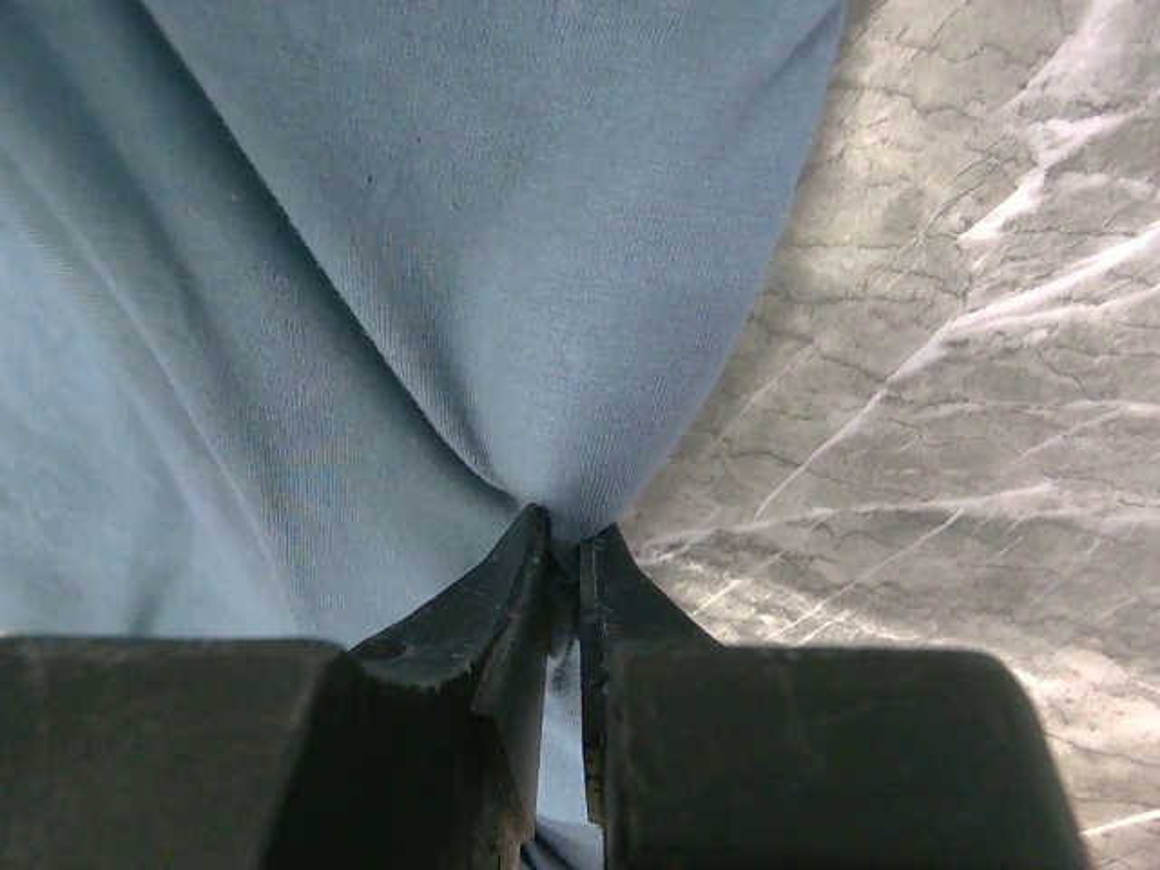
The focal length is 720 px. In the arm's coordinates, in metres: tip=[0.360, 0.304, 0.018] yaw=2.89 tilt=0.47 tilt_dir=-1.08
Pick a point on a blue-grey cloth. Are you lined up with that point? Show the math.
Blue-grey cloth: pixel (368, 276)
Going straight down, the gripper lands at: (569, 520)
Offset right in the image ≈ -0.038 m
Offset up in the image ≈ 0.049 m
Image right, in the arm's axes = (cos(yaw), sin(yaw)) = (cos(2.89), sin(2.89)) = (-0.969, 0.249)
Image up, in the arm's axes = (-sin(yaw), cos(yaw)) = (-0.249, -0.969)
Move = offset right × image right + offset up × image up = -0.038 × (-0.969, 0.249) + 0.049 × (-0.249, -0.969) = (0.025, -0.057) m
Target = tip + move = (0.360, 0.304) + (0.025, -0.057) = (0.385, 0.247) m
Distance to move = √(0.025² + (-0.057)²) = 0.062 m
Lined up (within 0.02 m)? 0.062 ≥ 0.02, so no
